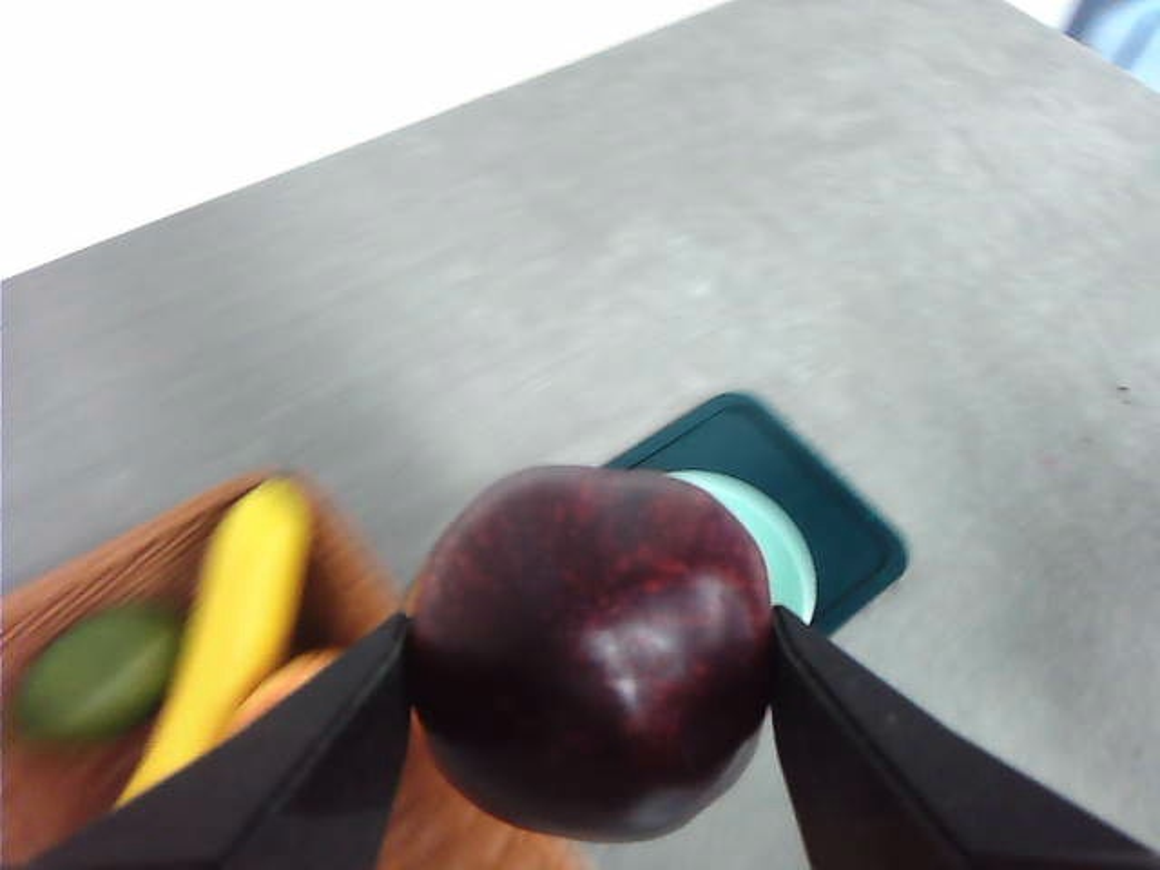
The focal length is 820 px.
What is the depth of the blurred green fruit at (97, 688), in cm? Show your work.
Real size ≈ 5.8 cm
Edges: (97, 611), (97, 742)
Size in the image = 742 - 611 = 131 px
Distance from the camera = focal length × real size / size in the image = 820 × 5.8 / 131 = 36.3 cm
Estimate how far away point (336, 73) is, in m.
0.62
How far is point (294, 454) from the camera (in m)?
0.52
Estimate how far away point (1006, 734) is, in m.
0.46
